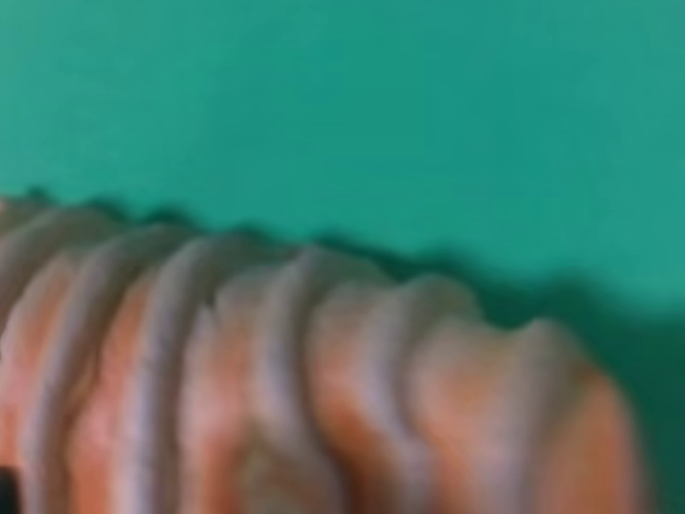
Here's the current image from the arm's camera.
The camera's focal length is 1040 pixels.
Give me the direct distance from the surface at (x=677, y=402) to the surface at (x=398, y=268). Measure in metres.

Looks like 0.05 metres.

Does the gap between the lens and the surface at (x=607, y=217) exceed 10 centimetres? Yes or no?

Yes

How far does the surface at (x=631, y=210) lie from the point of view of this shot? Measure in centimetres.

It's roughly 19 centimetres from the lens.

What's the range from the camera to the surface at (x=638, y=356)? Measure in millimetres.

The depth is 187 millimetres.

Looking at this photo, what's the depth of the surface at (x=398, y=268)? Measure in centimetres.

20 centimetres.

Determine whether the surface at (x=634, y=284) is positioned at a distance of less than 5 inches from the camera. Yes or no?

No

